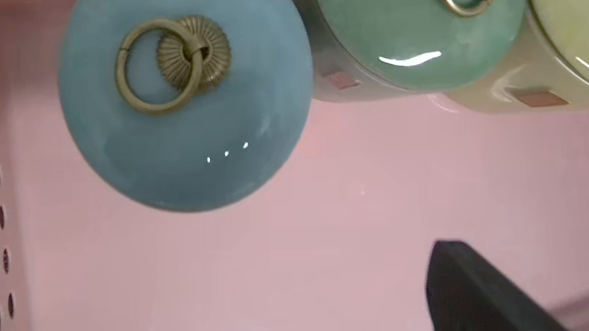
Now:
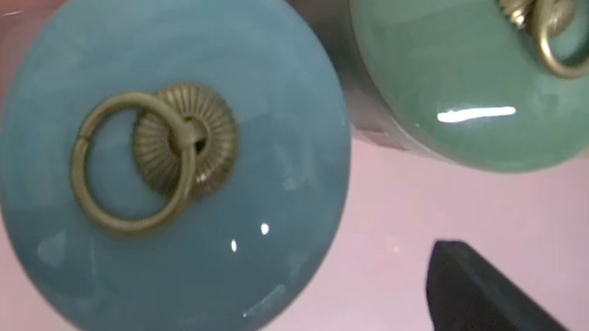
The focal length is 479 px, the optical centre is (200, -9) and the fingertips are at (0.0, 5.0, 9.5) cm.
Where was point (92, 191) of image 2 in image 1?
[129, 85]
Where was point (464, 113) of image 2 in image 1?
[393, 44]
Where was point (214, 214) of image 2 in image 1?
[215, 104]
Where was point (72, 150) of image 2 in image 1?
[116, 58]
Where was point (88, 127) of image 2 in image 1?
[127, 42]
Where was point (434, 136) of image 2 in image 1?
[373, 62]
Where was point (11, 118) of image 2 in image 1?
[71, 42]
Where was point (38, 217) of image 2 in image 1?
[92, 106]
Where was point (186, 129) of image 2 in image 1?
[195, 41]
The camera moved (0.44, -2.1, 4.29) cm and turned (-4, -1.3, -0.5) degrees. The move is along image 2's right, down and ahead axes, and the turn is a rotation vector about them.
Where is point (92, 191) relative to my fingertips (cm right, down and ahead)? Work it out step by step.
Match in image 1: (129, 85)
Lens distortion: small
Without the rotation = (129, 85) rotated by (4, 1.3, 0.5) degrees = (140, 50)
Parallax in y = 50 - 191 = -141 px
Pixels from centre = 50 - (-9) = 59 px
Depth = (focal length * move down - pixels from centre * move ahead) / parallax = (479 * (-2.1) - 59 * 4.29) / (-141) = (-1005.9 - 253.11) / (-141) = -1259.01 / (-141) = 8.9 cm
Right of the camera ~ -2.0 cm
Down from the camera ~ 3.5 cm
Offset = (right, down, depth) - fingertips = (-2.0, 3.5, 8.9) - (0.0, 5.0, 9.5) = (-2.0, -1.5, -0.6) cm
Between the fingers? maybe
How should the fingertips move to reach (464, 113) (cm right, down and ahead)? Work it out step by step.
Match in image 1: (393, 44)
Lens distortion: small
Without the rotation = (393, 44) rotated by (4, 1.3, 0.5) degrees = (404, 12)
Parallax in y = 12 - 113 = -101 px
Pixels from centre = 12 - (-9) = 21 px
Depth = (focal length * move down - pixels from centre * move ahead) / parallax = (479 * (-2.1) - 21 * 4.29) / (-101) = (-1005.9 - 90.09) / (-101) = -1095.99 / (-101) = 10.9 cm
Right of the camera ~ 6.0 cm
Down from the camera ~ 2.6 cm
Offset = (right, down, depth) - fingertips = (6.0, 2.6, 10.9) - (0.0, 5.0, 9.5) = (6.0, -2.4, 1.4) cm
Between the fingers? no
